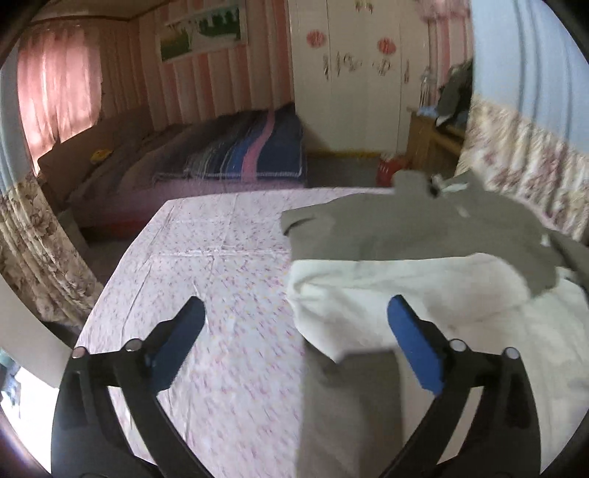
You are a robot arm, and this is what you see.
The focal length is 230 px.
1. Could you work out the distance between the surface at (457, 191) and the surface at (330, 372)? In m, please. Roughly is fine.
approx 0.43 m
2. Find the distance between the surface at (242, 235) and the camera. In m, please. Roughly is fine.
I'd estimate 0.36 m.
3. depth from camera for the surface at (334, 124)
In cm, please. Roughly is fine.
Looks like 230 cm.
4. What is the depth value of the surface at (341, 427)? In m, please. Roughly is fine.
Its depth is about 0.13 m.
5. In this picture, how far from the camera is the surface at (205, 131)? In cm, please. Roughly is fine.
Maybe 195 cm.
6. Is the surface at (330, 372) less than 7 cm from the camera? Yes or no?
No
